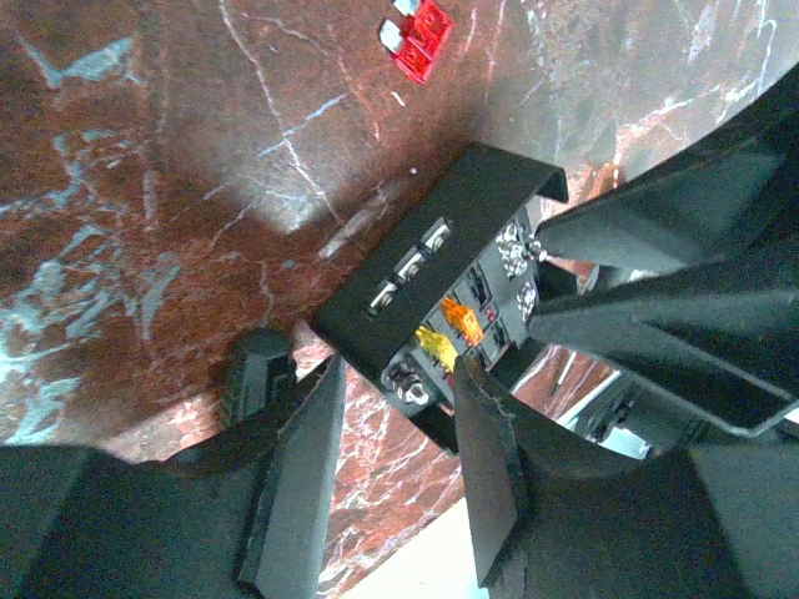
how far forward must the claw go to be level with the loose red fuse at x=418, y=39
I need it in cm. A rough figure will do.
5 centimetres

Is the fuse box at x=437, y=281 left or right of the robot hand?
right

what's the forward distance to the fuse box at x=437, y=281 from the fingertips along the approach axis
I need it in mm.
12 millimetres

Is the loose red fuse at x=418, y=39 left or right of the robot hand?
right

